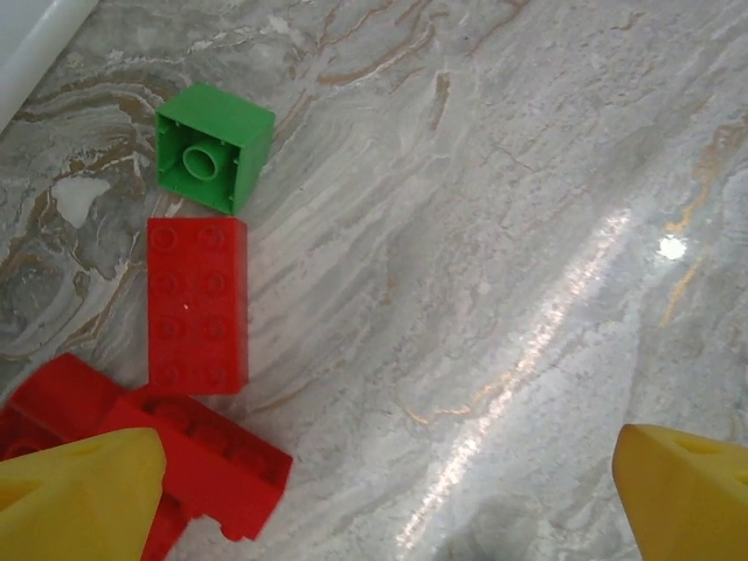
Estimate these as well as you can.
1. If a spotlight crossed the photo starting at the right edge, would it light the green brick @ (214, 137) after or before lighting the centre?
after
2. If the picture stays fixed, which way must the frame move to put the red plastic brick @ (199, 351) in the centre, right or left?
left
